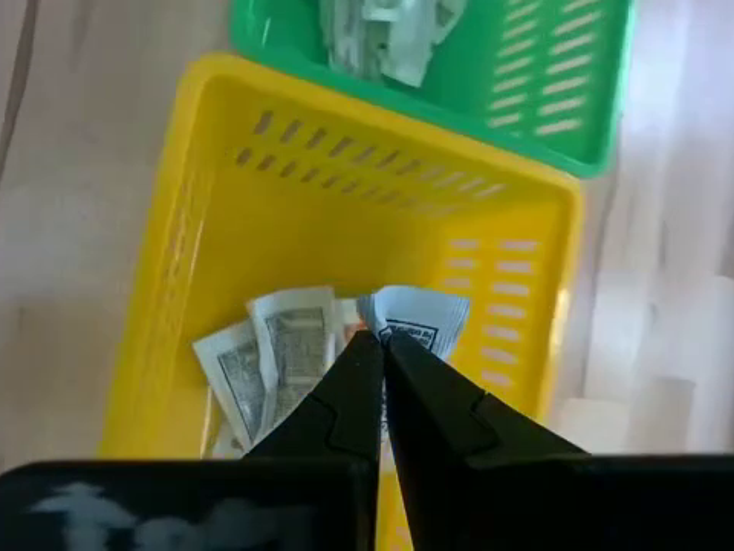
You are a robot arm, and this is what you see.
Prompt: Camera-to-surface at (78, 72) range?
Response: Around 14.1 centimeters.

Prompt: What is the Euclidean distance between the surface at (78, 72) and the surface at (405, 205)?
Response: Roughly 10.8 centimeters in a straight line.

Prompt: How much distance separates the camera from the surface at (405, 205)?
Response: Depth: 17.2 centimeters.

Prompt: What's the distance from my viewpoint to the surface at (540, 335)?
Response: Maybe 14.4 centimeters.

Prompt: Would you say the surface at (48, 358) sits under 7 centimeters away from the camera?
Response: nope

